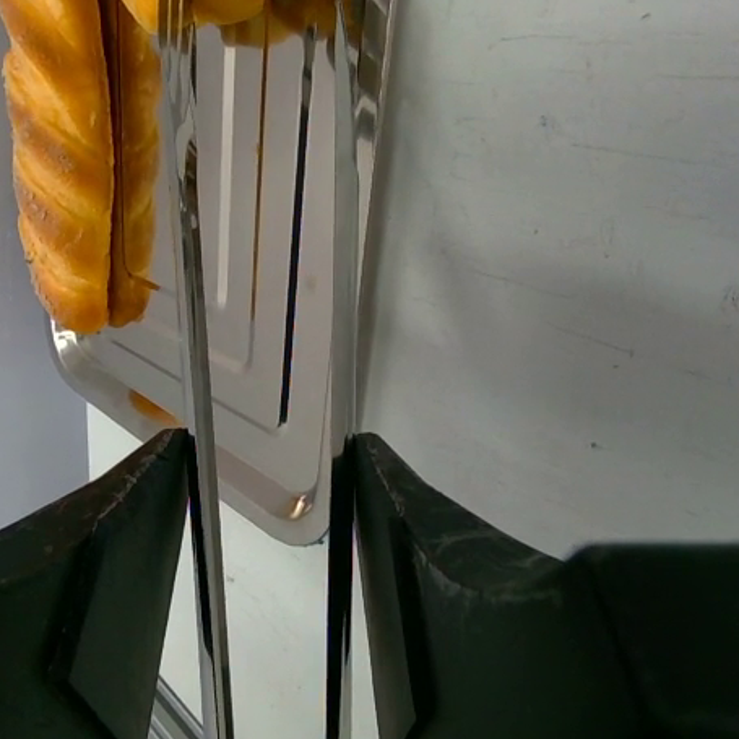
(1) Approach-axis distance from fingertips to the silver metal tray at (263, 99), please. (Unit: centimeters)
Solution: 15 cm
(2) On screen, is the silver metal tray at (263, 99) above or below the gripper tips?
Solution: above
